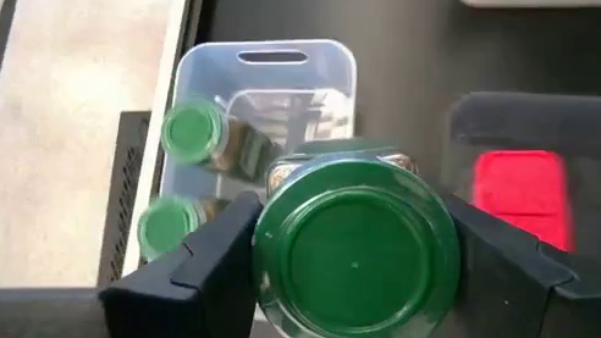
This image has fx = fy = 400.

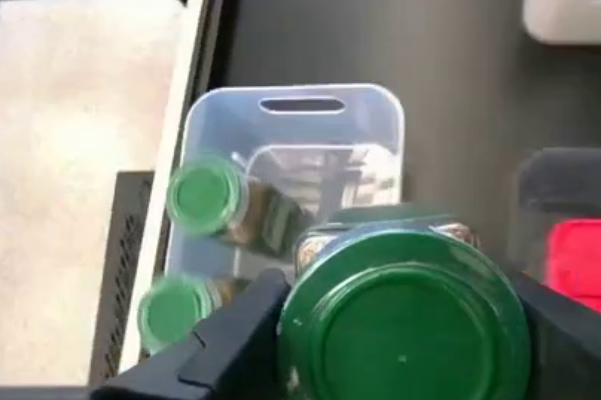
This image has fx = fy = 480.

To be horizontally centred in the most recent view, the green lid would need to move right.
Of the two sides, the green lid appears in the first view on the left.
